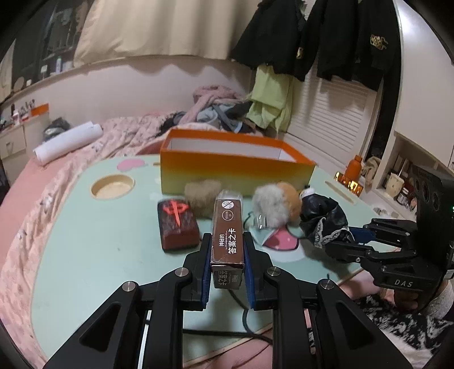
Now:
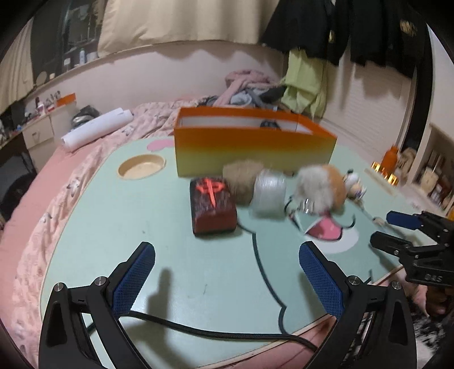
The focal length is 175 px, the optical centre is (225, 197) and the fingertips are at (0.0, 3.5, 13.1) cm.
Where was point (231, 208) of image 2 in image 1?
[194, 226]
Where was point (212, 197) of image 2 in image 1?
[177, 217]
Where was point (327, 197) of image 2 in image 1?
[283, 212]
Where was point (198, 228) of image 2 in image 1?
[166, 245]
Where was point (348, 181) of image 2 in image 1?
[303, 196]
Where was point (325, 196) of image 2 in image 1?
[280, 211]
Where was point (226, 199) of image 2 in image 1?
[189, 219]
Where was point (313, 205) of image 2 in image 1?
[267, 220]
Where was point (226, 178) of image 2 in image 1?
[186, 195]
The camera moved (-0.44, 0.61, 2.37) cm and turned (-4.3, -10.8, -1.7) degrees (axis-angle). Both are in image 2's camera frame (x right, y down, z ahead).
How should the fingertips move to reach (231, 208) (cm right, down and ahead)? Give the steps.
Match in image 1: (194, 226)
Lens distortion: small
Corrected for the turn = (194, 226) rotated by (4.3, 10.8, 1.7) degrees = (227, 212)
Disparity in x = 227 - 231 = -4 px, too small to triangulate
Estimated depth: about 15.3 cm
Right of the camera = (x - centre x) * depth / focal length = (231 - 225) * 15.3 / 175 = 0.5 cm
Down from the camera = (y - centre y) * depth / focal length = (208 - 197) * 15.3 / 175 = 1.0 cm
Offset = (right, down, depth) - fingertips = (0.5, 1.0, 15.3) - (0.0, 3.5, 13.1) = (0.5, -2.5, 2.2) cm
Would closing now pinch that exact spot? no
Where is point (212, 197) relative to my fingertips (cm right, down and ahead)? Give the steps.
Match in image 1: (177, 217)
Lens distortion: small
Corrected for the turn = (177, 217) rotated by (4.3, 10.8, 1.7) degrees = (211, 202)
Disparity in y = 202 - 197 = 5 px, too small to triangulate
Estimated depth: about 15.8 cm
Right of the camera = (x - centre x) * depth / focal length = (212 - 225) * 15.8 / 175 = -1.2 cm
Down from the camera = (y - centre y) * depth / focal length = (197 - 197) * 15.8 / 175 = 0.0 cm
Offset = (right, down, depth) - fingertips = (-1.2, 0.0, 15.8) - (0.0, 3.5, 13.1) = (-1.2, -3.5, 2.7) cm
Would closing now pinch that exact spot? no
